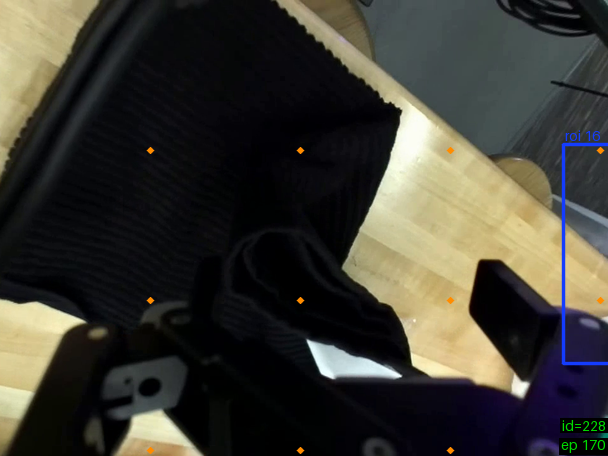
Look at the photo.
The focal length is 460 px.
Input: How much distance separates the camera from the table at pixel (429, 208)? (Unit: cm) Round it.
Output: Approximately 38 cm.
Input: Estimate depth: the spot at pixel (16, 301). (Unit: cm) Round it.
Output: Approximately 24 cm.
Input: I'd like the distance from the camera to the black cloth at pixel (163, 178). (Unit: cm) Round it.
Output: Approximately 27 cm.
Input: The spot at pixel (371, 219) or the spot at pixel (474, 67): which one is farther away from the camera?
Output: The spot at pixel (474, 67).
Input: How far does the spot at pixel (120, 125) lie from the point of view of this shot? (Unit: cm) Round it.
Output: Approximately 24 cm.
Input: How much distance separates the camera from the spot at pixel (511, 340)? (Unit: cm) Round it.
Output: Approximately 14 cm.
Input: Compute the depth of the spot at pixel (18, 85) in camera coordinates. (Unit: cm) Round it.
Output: Approximately 23 cm.
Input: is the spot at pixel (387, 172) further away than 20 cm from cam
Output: Yes.
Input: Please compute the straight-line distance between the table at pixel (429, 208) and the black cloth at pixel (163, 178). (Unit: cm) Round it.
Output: Approximately 22 cm.
